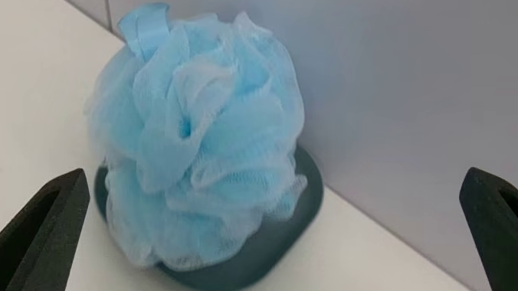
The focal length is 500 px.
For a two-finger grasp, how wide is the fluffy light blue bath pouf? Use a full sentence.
Width-wise, the fluffy light blue bath pouf comes in at 0.108 meters.
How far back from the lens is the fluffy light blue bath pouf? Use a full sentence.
The estimated depth of the fluffy light blue bath pouf from the camera is 0.231 meters.
